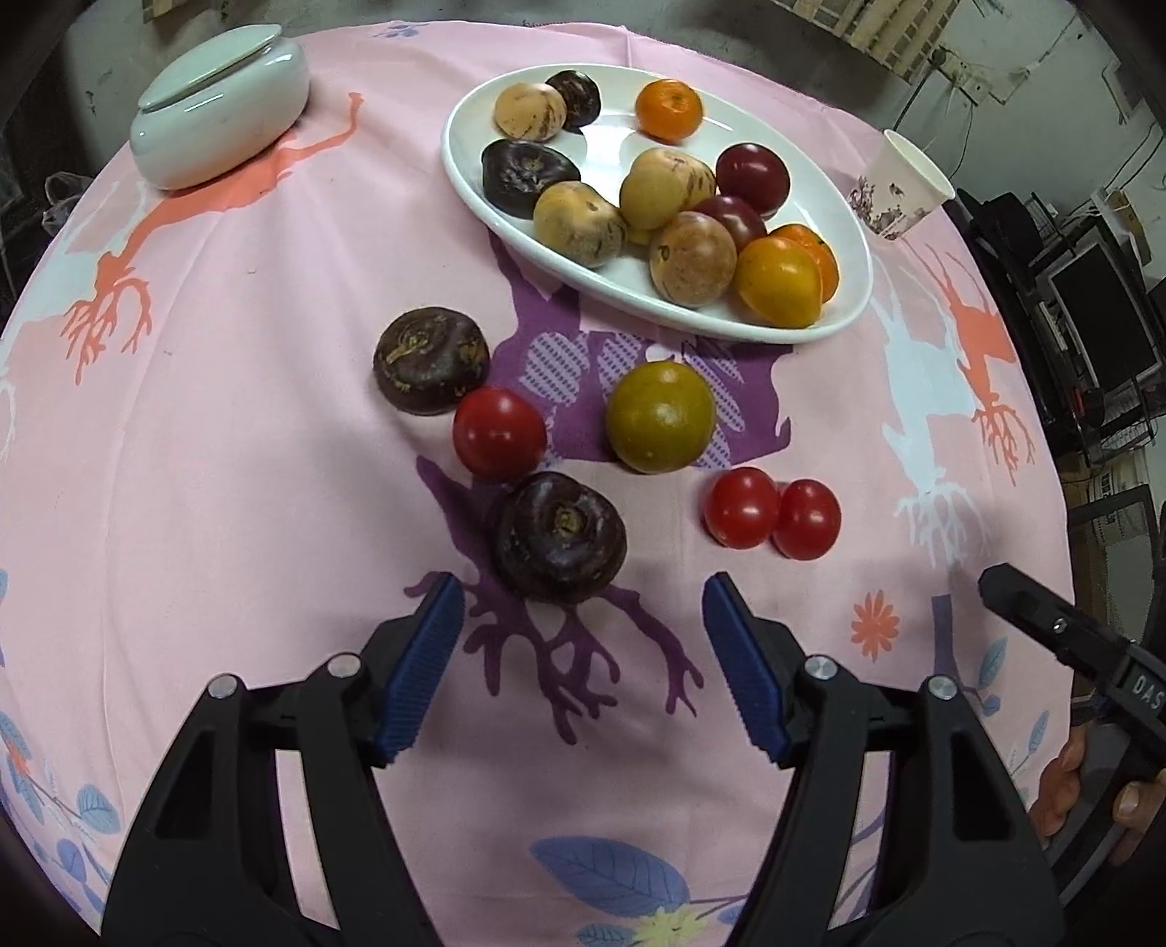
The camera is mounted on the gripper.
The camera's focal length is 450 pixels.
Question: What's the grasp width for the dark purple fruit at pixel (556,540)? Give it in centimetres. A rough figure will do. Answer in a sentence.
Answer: A gripper closing on the dark purple fruit at pixel (556,540) needs an opening of about 4 cm.

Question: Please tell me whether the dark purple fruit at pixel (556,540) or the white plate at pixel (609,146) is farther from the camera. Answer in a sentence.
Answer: Between the dark purple fruit at pixel (556,540) and the white plate at pixel (609,146), the one lying at greater depth is the white plate.

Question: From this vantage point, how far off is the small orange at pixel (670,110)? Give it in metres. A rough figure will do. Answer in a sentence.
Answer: The distance from the camera to the small orange at pixel (670,110) is 0.22 m.

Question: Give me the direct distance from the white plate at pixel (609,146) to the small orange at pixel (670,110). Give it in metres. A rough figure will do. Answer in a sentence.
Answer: distance from the white plate at pixel (609,146) to the small orange at pixel (670,110) is roughly 0.05 m

